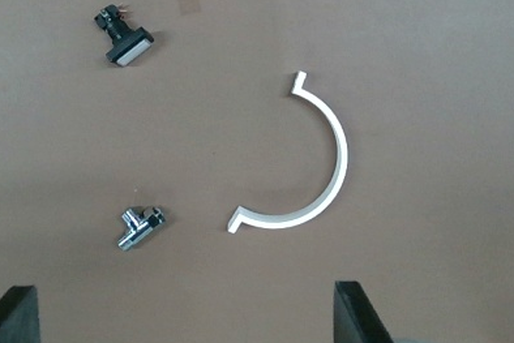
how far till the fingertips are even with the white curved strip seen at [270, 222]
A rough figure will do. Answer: 39 centimetres
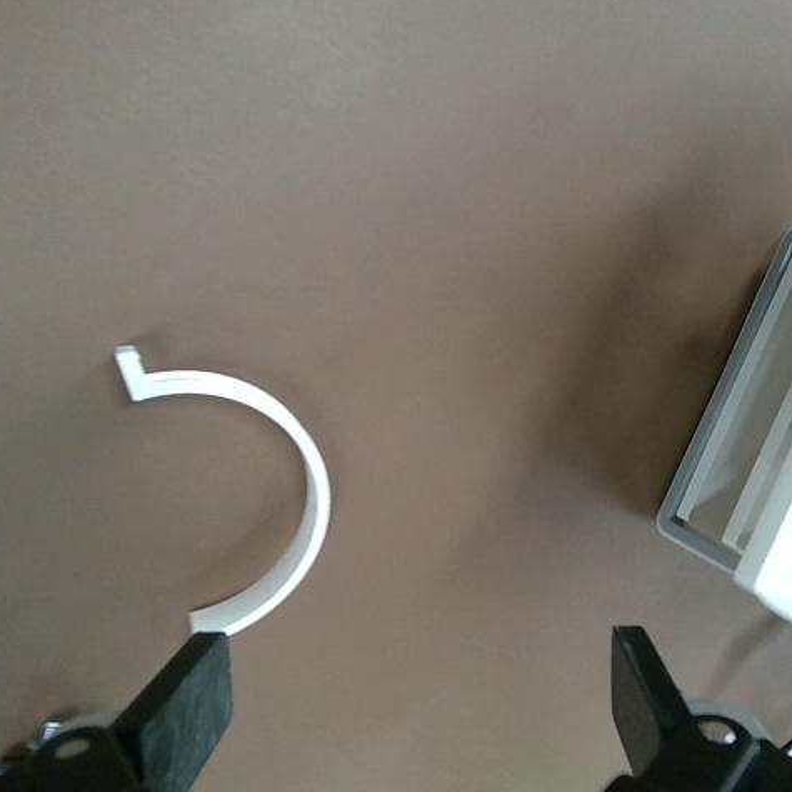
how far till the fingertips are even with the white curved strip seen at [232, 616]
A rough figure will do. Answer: 22 centimetres
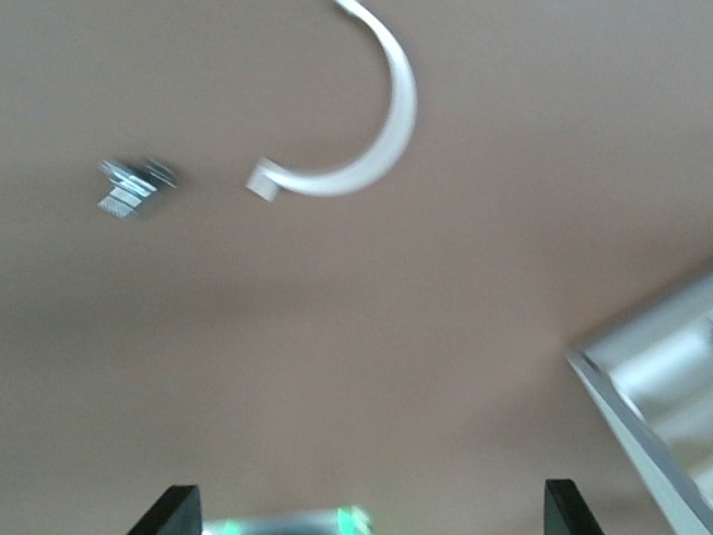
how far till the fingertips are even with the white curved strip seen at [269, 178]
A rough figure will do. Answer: 36 centimetres
